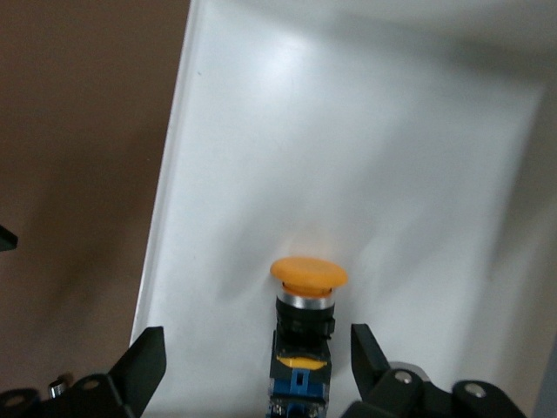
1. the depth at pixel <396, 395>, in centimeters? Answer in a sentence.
The distance from the camera to pixel <396, 395> is 9.7 cm.
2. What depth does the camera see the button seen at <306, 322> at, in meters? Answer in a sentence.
In camera coordinates, the button seen at <306, 322> has a depth of 0.190 m.
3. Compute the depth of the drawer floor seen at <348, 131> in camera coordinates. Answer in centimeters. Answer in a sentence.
Relative to the camera, the drawer floor seen at <348, 131> sits at a depth of 22.3 cm.
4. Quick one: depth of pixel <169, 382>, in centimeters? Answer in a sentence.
The range from the camera to pixel <169, 382> is 23.5 cm.
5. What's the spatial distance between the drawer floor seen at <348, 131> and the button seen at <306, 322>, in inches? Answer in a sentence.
The button seen at <306, 322> lies at a distance from the drawer floor seen at <348, 131> of about 4.9 in.
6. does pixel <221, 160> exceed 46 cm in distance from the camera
Nope.
